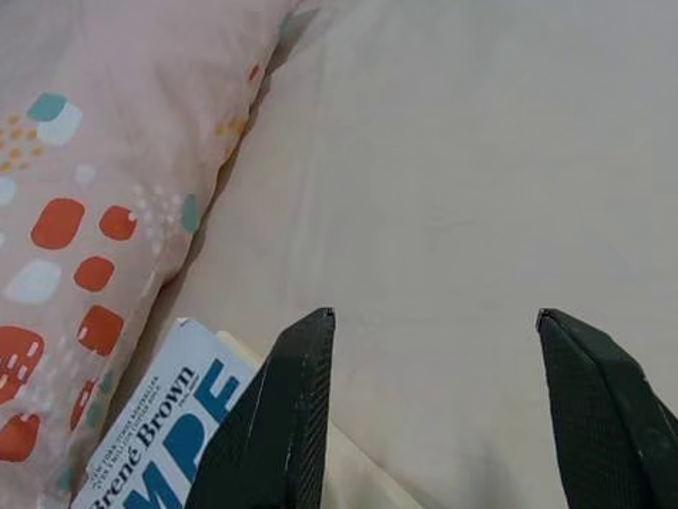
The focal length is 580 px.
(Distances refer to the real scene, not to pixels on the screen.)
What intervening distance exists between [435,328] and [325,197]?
146mm

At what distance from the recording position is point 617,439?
7.5cm

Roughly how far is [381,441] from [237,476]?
19.4 cm

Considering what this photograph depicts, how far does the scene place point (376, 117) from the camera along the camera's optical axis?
1.396 ft

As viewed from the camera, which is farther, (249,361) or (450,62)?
(450,62)

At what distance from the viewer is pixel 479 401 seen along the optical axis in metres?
0.250

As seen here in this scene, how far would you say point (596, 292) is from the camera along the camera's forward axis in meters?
0.257

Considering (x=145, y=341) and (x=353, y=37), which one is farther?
(x=353, y=37)

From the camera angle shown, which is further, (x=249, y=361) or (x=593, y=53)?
(x=593, y=53)

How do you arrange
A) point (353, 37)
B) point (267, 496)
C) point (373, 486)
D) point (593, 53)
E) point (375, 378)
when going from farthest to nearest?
point (353, 37) > point (593, 53) > point (375, 378) > point (373, 486) > point (267, 496)

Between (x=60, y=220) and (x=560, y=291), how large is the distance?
28.3 centimetres

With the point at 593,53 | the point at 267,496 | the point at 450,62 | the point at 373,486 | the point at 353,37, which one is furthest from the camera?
the point at 353,37

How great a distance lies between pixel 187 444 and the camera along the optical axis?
29.3cm

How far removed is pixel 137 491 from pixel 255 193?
22.2 centimetres

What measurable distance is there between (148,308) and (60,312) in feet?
0.203

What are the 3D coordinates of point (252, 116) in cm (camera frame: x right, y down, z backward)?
(-7.5, -12.2, -51.3)

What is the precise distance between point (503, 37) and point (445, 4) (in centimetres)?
9.1

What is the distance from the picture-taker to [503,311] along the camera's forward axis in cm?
27.3

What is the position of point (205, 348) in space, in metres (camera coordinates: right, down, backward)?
(-0.072, 0.051, -0.318)

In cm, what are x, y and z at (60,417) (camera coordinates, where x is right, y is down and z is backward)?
(-14.5, 8.5, -31.0)

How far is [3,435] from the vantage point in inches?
11.60

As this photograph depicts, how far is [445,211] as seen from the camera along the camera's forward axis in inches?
13.18

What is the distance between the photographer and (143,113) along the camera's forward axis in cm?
40.9
